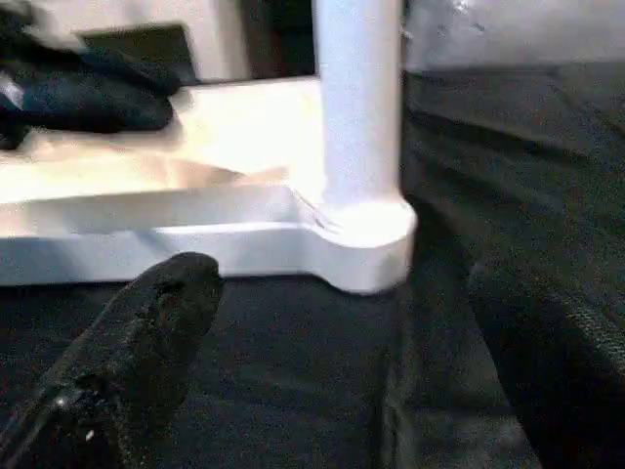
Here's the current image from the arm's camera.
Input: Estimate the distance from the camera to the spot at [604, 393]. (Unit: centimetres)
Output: 5.9 cm from the camera.
